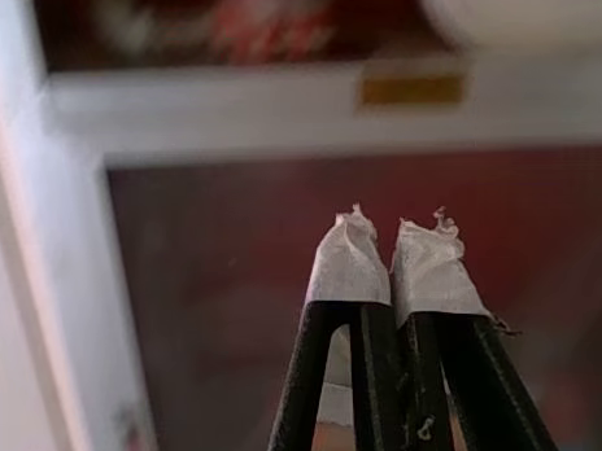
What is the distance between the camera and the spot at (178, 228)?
Approximately 78.2 cm
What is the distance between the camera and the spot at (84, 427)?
Approximately 90.0 cm
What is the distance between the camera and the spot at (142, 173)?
Approximately 75.5 cm
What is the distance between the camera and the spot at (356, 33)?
Approximately 75.3 cm
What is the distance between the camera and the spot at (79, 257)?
Approximately 79.8 cm
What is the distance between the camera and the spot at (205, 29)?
Approximately 77.0 cm
